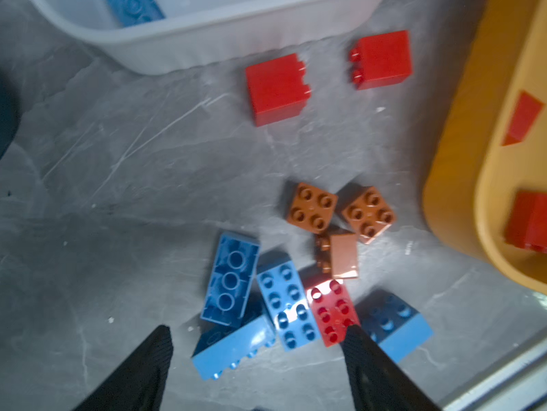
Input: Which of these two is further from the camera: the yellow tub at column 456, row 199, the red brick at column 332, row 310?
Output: The red brick.
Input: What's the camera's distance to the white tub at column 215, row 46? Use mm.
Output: 161 millimetres.
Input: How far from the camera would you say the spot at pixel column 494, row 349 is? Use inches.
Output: 8 inches.
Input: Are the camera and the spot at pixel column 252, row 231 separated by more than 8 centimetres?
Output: Yes.
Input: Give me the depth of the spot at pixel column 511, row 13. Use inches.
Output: 6 inches.
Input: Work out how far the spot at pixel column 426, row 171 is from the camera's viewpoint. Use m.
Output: 0.20 metres.
